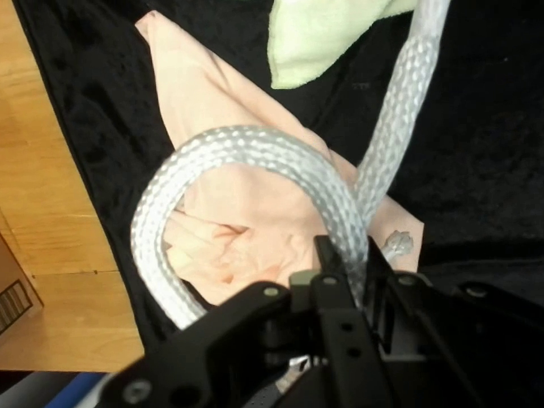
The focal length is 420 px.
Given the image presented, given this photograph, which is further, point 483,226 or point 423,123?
point 483,226

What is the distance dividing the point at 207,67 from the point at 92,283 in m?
0.287

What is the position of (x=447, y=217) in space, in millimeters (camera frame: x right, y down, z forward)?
(149, 11, 354)

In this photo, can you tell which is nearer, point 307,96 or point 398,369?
point 398,369

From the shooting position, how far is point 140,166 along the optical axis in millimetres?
389

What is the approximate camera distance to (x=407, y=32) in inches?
11.91

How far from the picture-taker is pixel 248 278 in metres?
0.351

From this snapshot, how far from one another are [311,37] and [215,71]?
85 millimetres

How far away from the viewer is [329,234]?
155 millimetres

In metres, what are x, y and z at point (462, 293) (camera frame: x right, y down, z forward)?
(0.056, 0.026, 0.122)

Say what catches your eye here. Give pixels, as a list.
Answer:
- white rope (245, 147)

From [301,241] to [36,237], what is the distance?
1.022 feet

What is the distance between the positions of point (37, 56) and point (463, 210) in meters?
0.394

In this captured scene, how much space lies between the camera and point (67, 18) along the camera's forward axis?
0.348 metres

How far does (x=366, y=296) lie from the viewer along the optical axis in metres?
0.155

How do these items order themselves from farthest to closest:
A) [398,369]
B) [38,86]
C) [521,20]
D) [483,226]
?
[38,86]
[483,226]
[521,20]
[398,369]

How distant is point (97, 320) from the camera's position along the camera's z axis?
1.612 ft

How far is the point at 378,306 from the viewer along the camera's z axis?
0.141 meters
